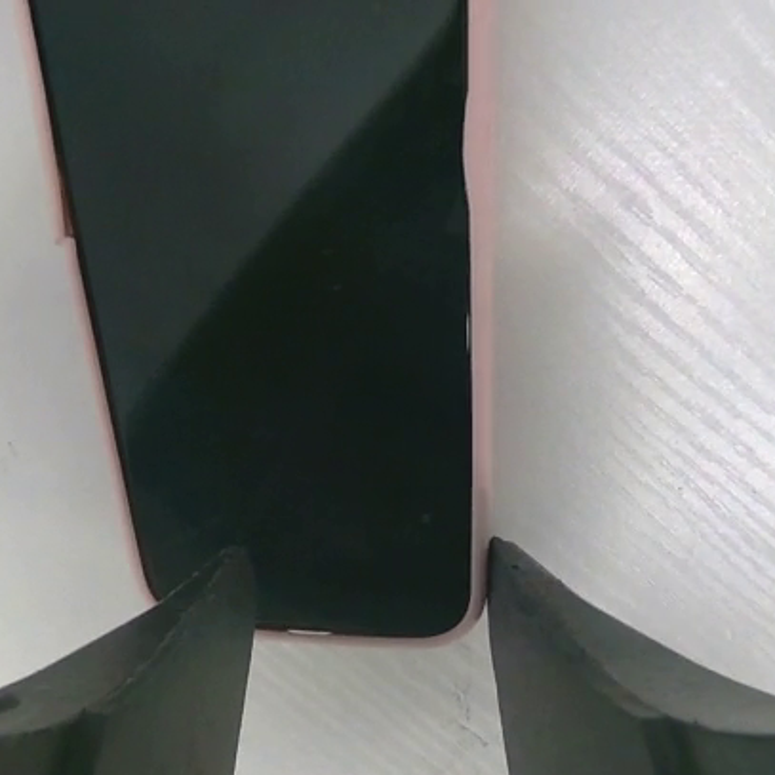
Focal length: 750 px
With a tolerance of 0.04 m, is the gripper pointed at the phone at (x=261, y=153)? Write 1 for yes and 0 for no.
0
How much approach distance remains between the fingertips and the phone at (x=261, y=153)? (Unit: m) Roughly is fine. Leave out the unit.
0.03
